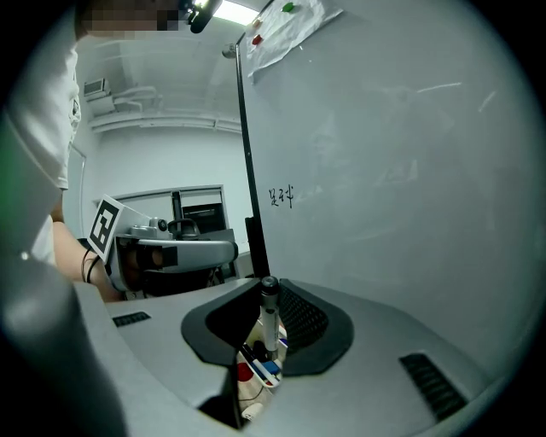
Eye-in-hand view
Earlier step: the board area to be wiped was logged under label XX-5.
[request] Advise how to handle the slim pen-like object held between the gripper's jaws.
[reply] Grip it gently but firmly, keeping it upright.
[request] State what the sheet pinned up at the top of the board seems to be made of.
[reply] It seems to be made of thin, crinkled paper or plastic.
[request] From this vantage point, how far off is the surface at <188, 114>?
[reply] ~1460 millimetres.
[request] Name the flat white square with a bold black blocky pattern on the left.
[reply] A fiducial marker tag.
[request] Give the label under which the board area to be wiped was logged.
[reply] The board area to be wiped was logged under label XX-5.
